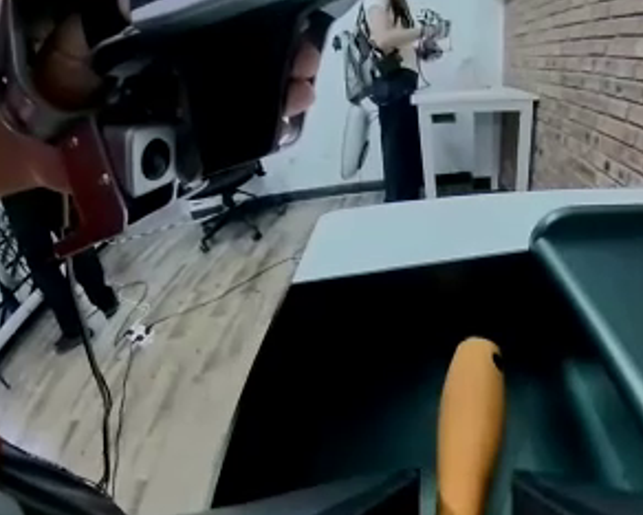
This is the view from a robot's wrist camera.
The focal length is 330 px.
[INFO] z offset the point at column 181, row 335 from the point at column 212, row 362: 0.24 m
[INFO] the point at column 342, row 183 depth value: 2.81 m
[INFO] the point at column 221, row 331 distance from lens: 1.56 m
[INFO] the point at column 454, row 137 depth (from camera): 2.41 m
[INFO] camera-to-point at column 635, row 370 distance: 0.06 m
